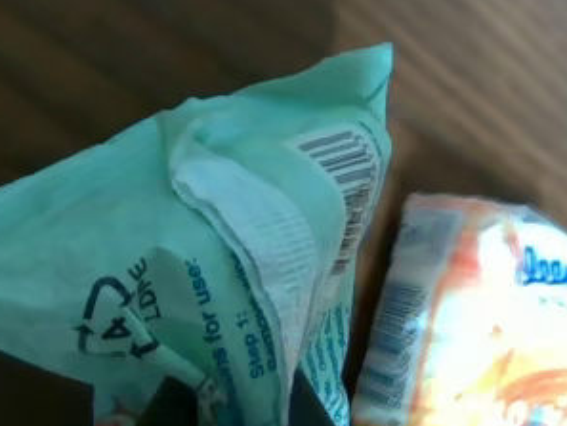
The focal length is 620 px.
Is the spot at column 503, row 42 less than 20cm out from the lens?
yes
Is the spot at column 403, row 272 less than 8.3cm out from the lens?
no
Is the spot at column 445, row 388 less than 8.4cm out from the lens?
no
